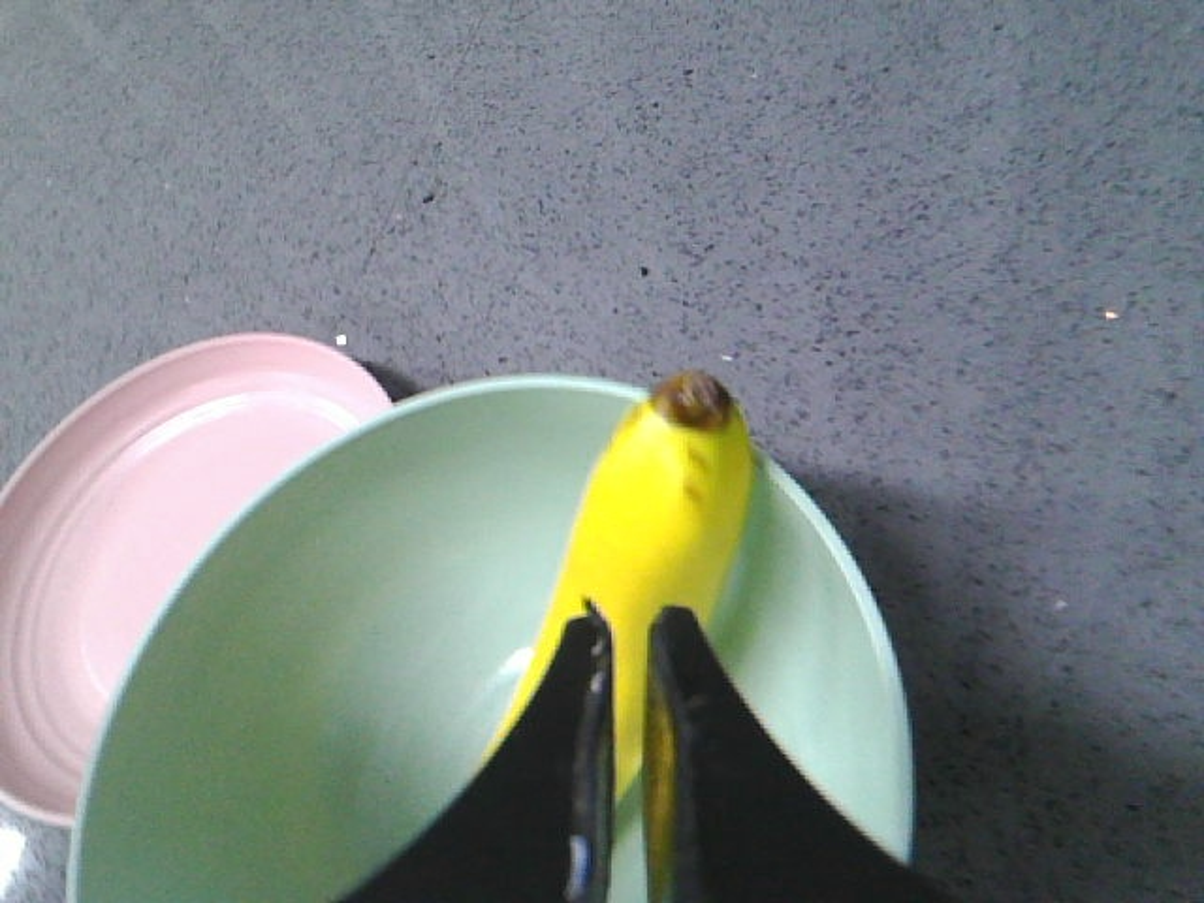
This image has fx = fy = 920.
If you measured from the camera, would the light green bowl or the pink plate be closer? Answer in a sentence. It looks like the light green bowl is nearer.
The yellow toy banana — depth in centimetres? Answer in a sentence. I'd estimate 20.9 cm.
